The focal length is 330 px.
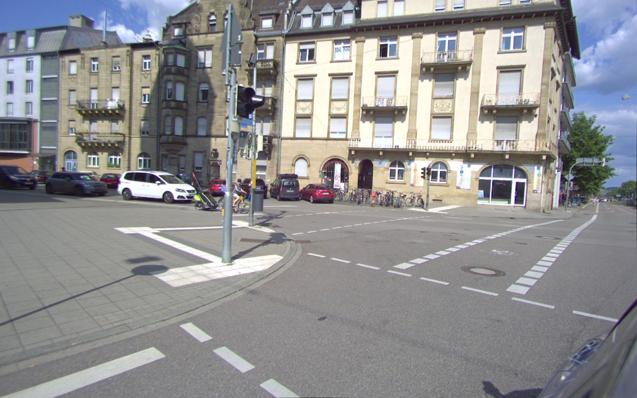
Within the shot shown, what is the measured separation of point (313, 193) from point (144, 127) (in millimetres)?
24276

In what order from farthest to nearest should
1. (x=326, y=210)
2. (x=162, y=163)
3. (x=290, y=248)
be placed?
(x=162, y=163) → (x=326, y=210) → (x=290, y=248)

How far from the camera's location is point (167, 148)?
36.1m

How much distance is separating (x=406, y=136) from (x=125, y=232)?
25501mm

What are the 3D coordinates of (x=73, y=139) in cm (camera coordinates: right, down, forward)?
(-2990, -664, 4092)

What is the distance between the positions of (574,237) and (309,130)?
79.1ft

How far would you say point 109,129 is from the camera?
38.7 metres

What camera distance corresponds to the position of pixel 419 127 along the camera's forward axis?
29120 mm

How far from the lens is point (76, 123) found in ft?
134

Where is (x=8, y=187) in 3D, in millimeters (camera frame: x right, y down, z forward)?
(-21010, -507, 22662)

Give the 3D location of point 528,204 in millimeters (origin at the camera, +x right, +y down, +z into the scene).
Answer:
(17487, 729, 26961)

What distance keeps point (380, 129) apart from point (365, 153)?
2.49 metres

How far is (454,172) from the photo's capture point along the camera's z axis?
93.0 ft

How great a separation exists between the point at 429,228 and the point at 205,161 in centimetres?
2839

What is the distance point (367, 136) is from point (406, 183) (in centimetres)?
548

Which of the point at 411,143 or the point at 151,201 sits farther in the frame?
the point at 411,143

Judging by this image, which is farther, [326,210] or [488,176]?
[488,176]

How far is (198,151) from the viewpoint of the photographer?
35.9 metres

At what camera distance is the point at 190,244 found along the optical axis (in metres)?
7.53

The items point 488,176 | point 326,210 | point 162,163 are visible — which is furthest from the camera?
point 162,163

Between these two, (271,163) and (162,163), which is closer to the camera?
(271,163)

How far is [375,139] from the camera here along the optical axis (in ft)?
100

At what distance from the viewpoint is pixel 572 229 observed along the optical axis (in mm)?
14165
